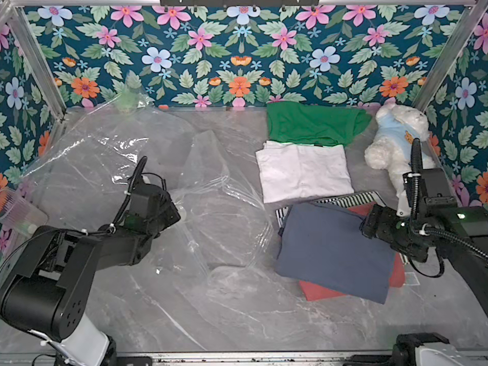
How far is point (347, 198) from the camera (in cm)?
94.6
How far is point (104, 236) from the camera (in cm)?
60.2
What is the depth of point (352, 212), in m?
0.880
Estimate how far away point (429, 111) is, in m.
1.215
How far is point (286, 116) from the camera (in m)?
1.195
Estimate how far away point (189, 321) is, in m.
0.825
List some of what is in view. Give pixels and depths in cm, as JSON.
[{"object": "green t-shirt", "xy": [296, 122], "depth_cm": 117.6}]
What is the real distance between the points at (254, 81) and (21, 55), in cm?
68.1
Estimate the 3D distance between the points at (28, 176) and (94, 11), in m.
0.503
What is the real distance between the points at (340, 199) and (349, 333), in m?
0.303
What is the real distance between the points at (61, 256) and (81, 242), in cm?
4.9
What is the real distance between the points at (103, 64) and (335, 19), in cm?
68.3
